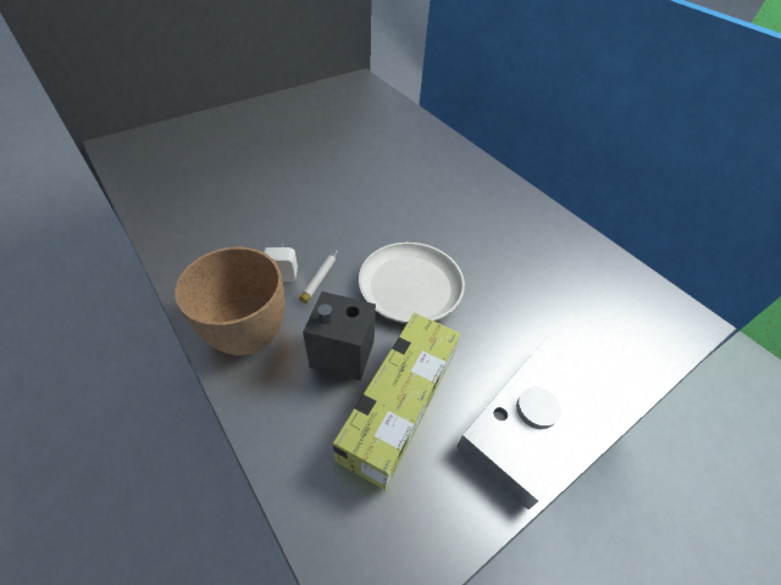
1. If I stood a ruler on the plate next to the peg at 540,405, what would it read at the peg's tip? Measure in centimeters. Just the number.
1
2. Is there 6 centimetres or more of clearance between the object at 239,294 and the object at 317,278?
No
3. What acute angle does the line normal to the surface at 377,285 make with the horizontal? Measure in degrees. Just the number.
89
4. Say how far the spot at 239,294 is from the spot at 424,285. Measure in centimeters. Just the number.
24
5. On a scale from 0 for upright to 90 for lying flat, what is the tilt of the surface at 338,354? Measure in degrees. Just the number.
0
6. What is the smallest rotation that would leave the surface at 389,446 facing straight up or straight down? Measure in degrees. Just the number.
0
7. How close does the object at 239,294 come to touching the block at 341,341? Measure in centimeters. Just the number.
4
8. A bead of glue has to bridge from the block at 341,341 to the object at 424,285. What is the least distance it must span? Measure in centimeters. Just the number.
3
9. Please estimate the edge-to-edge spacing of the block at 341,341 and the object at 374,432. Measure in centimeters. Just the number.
2
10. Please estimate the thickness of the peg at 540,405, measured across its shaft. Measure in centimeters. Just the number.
4
